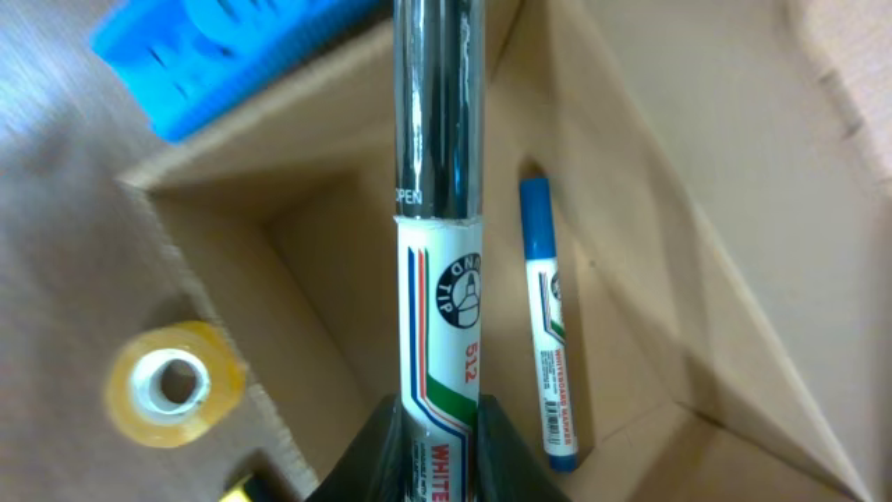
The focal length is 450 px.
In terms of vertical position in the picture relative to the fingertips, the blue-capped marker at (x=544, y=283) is further up.
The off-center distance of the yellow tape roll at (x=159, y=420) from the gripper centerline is 12.9 centimetres left.
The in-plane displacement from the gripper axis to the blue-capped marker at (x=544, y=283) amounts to 4.7 centimetres right and 3.1 centimetres down.
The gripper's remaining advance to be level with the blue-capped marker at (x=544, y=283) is 11.4 centimetres.
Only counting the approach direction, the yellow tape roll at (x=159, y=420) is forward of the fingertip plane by 8.0 centimetres.
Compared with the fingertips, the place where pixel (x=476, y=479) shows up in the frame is lower.
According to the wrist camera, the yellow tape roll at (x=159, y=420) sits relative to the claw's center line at 8.4 centimetres down.
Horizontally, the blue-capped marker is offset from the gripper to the right.
